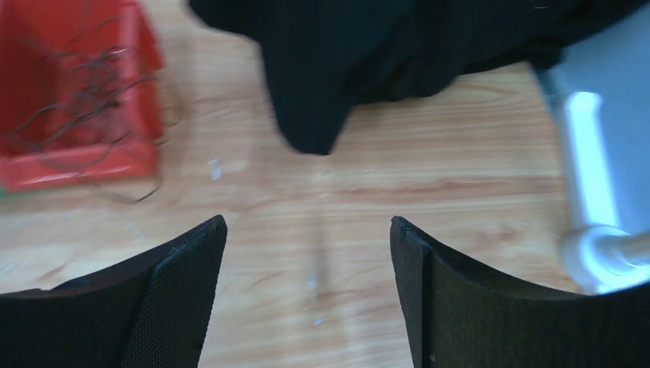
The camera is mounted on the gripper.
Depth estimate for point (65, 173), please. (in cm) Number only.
26.9
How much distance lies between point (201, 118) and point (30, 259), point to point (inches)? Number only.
7.5
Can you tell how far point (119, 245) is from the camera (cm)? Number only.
28.3
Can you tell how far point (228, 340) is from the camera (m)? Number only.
0.260
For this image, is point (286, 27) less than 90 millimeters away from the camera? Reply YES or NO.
NO
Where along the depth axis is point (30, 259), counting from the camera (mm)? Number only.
273
